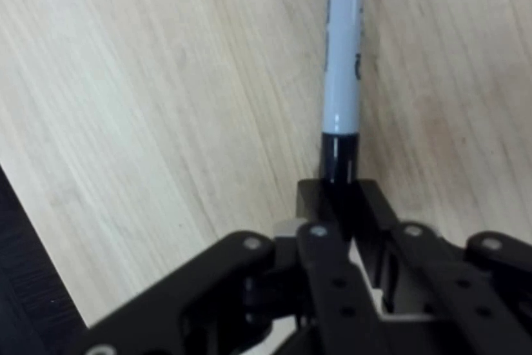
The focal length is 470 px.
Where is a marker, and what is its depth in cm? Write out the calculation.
Location: (344, 5)
Opposite edges: (325, 56), (359, 58)
Apparent size = sqrt((359 - 325)**2 + (58 - 56)**2) = 34 px
Actual size ~ 1.1 cm
Distance from the camera = focal length * actual size / apparent size = 470 * 1.1 / 34 = 15.2 cm
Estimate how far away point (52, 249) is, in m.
0.191
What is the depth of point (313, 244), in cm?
12.1
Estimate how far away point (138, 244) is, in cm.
18.9
